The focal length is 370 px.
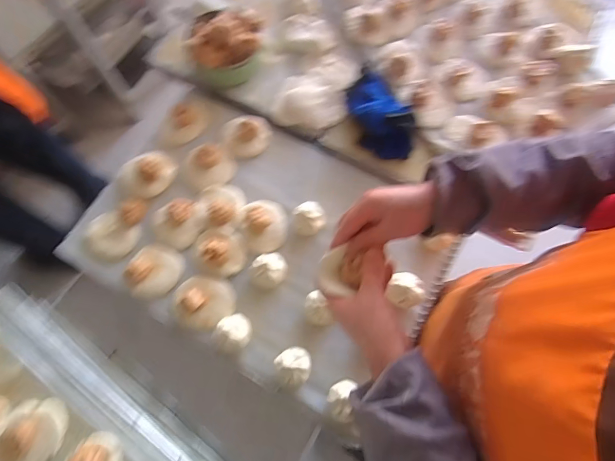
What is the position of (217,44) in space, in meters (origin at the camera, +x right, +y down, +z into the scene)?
(-0.163, -0.337, 0.660)

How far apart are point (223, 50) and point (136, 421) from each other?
62.3 centimetres

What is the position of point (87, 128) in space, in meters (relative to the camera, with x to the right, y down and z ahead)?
(-0.981, -0.456, 1.612)

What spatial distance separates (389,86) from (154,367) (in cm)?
67.0

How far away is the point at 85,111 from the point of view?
1.527 metres

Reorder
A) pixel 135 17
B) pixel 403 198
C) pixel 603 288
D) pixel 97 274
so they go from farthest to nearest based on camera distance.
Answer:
pixel 135 17 > pixel 97 274 > pixel 403 198 > pixel 603 288

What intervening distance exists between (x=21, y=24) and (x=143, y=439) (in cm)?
152.7

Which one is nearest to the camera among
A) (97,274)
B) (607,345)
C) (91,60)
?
(607,345)

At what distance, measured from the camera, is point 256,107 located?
0.715 meters

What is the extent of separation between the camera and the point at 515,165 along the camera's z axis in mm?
379

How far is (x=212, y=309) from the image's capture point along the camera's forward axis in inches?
23.33

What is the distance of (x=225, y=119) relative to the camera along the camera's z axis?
29.02 inches

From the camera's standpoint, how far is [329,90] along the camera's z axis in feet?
2.345

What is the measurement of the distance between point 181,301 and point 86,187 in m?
0.997

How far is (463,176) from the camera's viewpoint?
374 mm

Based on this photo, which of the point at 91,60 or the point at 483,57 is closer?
the point at 483,57

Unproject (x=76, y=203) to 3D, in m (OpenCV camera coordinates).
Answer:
(-0.832, -0.097, 1.302)

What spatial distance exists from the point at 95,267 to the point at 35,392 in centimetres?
20.2

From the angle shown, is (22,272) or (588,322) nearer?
(588,322)

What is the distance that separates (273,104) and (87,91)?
112.4 centimetres

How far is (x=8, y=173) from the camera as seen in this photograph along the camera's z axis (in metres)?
1.086

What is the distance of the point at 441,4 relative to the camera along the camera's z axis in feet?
2.603

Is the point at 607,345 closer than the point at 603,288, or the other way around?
the point at 607,345
